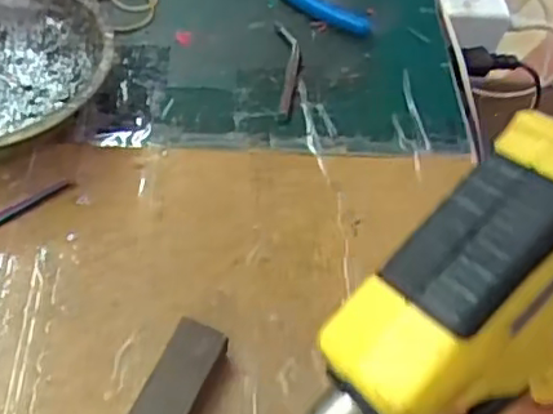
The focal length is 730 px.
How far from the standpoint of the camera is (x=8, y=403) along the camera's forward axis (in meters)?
0.274

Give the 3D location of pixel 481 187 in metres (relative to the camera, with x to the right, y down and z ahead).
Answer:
(0.047, -0.005, 0.176)

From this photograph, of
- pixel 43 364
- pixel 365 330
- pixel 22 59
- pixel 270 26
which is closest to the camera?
pixel 365 330

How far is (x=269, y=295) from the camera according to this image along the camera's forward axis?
31.3 cm

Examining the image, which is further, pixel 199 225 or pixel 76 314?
pixel 199 225

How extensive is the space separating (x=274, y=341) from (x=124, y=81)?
164 millimetres

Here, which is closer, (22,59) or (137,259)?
(137,259)

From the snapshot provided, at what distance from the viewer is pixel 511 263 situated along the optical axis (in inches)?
6.56

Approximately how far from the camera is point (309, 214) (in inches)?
13.42

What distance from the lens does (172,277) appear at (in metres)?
0.314

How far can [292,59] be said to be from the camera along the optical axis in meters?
0.398

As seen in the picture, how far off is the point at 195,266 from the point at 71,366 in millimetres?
67

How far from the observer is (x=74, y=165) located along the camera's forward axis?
34.0cm

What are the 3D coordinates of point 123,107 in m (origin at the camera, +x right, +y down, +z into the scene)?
(-0.079, -0.051, 0.368)

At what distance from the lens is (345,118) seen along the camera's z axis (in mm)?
380

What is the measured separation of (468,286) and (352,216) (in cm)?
17.8

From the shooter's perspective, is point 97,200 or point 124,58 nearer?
point 97,200

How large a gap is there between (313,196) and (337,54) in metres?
0.099

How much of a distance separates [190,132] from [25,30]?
0.109m

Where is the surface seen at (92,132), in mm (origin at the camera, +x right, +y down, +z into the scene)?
(-92, -37, 355)

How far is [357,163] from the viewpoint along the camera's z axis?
0.360m

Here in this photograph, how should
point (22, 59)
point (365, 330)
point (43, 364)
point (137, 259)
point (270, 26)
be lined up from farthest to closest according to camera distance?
point (270, 26)
point (22, 59)
point (137, 259)
point (43, 364)
point (365, 330)
